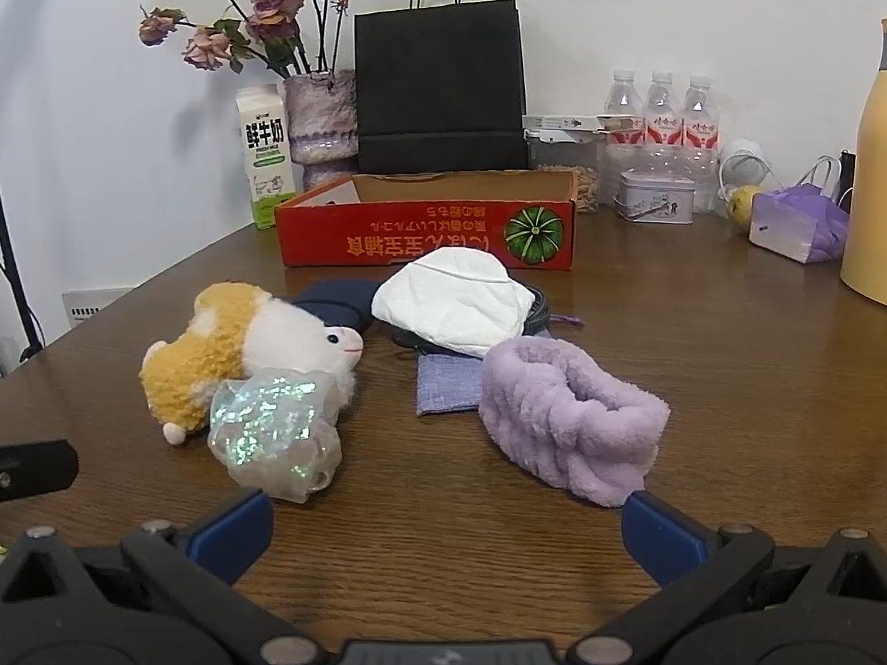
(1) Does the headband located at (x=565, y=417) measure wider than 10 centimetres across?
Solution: no
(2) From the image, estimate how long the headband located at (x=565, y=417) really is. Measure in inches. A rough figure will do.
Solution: 4 inches or so.
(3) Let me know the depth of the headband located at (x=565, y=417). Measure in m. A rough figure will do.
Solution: Estimated at 0.21 metres.
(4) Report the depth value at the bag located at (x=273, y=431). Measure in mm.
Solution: 224 millimetres from the camera.
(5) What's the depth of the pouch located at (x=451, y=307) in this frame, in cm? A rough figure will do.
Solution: Estimated at 37 centimetres.
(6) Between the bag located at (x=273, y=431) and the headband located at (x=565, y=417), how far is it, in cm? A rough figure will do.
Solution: Just about 12 centimetres.
